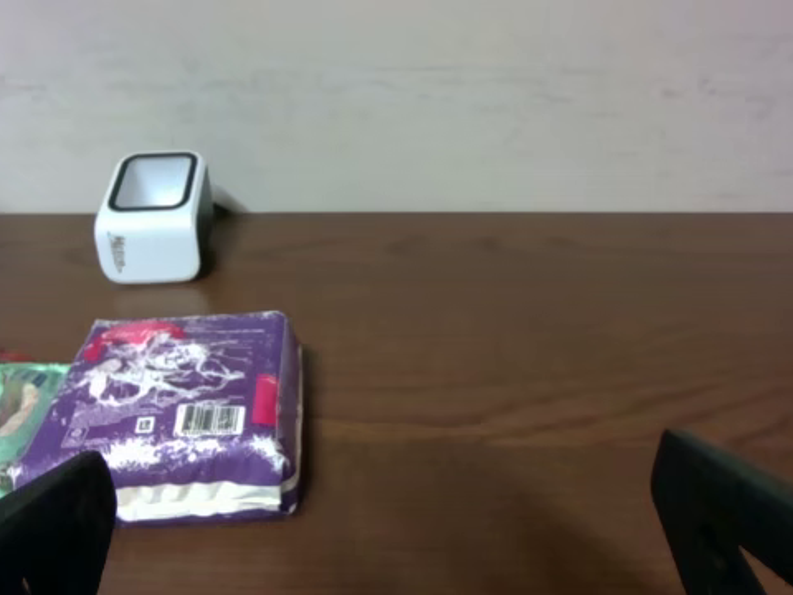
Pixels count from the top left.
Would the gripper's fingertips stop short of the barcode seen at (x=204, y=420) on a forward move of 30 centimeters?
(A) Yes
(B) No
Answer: (B) No
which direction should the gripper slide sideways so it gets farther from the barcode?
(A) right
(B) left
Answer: (A) right
